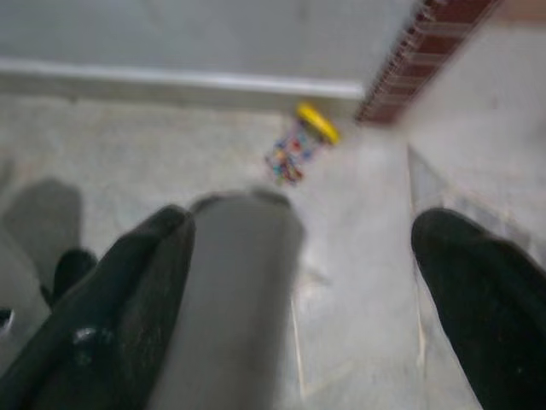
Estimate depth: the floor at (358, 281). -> 57.2 centimetres
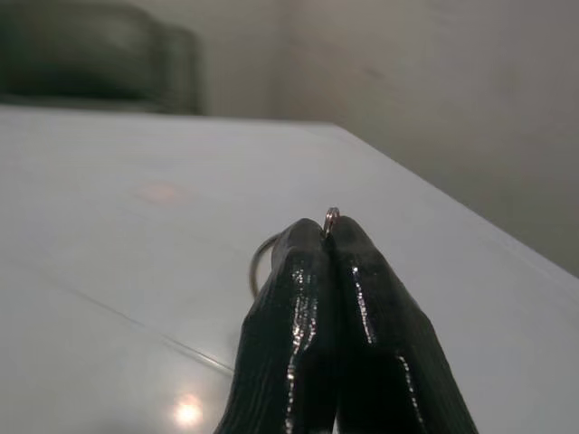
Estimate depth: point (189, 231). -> 37.7 centimetres
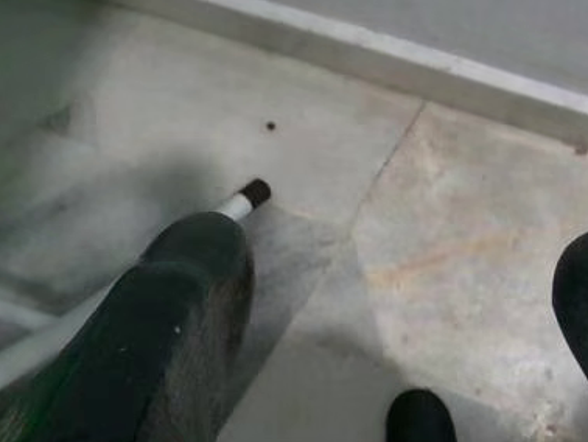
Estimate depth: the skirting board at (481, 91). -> 61.9 centimetres
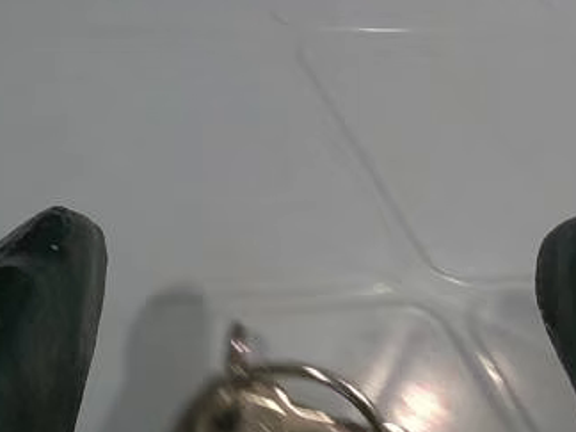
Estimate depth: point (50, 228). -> 9.1 centimetres
